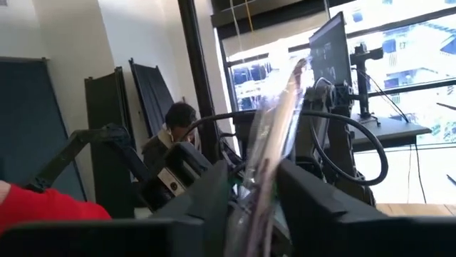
the wrapped toothbrush located at (274, 128) up/down offset (gripper frame) (meters; positive means up) ... 0.020
jaw tip to the wrapper located at (250, 187) distance (meters) ... 0.014
the wrapped toothbrush located at (274, 128) offset from gripper (L/R) (meters; positive means left) ... -0.008
